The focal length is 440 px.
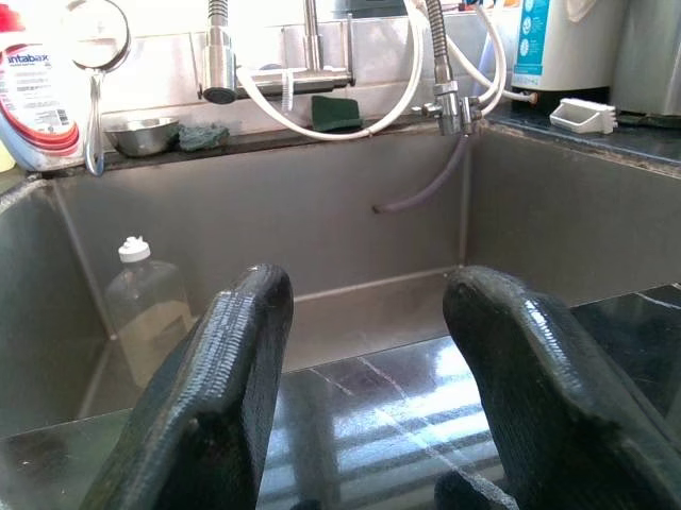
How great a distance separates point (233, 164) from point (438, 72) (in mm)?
250

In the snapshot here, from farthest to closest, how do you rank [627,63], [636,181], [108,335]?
[108,335] > [627,63] > [636,181]

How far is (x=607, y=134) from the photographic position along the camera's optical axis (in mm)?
409

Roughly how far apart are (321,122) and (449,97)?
17.5cm

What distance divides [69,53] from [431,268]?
514 millimetres

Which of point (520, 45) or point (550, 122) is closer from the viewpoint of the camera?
point (550, 122)

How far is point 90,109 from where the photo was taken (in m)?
0.465

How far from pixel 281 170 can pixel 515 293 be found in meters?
0.472

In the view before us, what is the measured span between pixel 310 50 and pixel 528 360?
1.666ft

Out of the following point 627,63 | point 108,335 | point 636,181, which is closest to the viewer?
point 636,181

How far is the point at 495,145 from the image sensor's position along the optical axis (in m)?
0.518

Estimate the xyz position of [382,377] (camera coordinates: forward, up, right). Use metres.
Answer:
(0.120, -0.036, 0.012)

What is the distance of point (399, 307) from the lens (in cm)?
58.2

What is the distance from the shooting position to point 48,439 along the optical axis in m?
0.111

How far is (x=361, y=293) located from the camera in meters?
0.613

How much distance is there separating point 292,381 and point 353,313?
45.5 cm

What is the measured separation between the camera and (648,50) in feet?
1.384

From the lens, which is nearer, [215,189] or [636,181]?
[636,181]

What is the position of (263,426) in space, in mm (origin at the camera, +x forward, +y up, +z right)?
(78, -32, -14)

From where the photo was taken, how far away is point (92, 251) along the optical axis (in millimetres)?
504

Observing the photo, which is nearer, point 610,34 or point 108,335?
point 610,34

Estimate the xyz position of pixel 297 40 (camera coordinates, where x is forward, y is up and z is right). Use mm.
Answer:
(518, 253, -53)

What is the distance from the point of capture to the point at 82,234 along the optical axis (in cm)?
49.3
